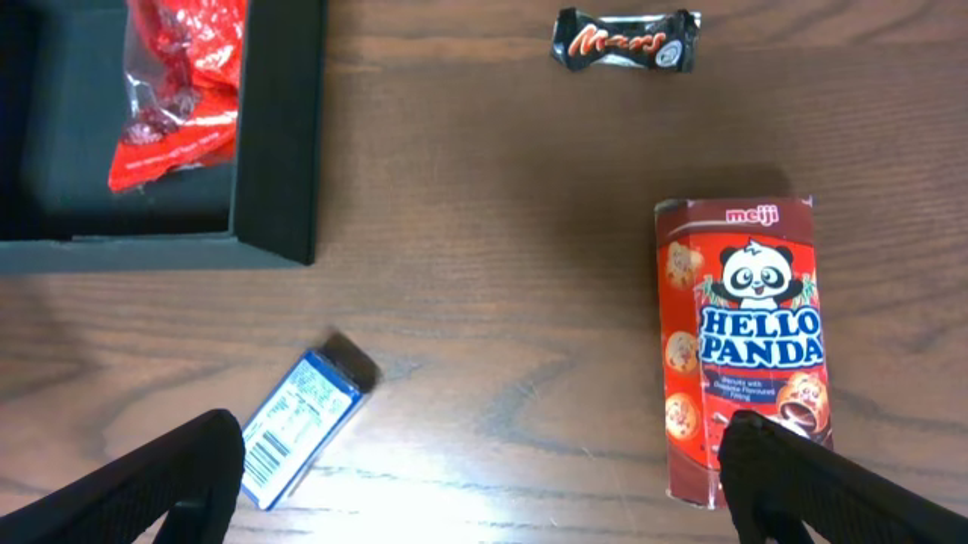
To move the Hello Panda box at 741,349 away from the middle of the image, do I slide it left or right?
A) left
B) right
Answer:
B) right
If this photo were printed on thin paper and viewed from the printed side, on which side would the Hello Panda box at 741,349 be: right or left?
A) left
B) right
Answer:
B) right
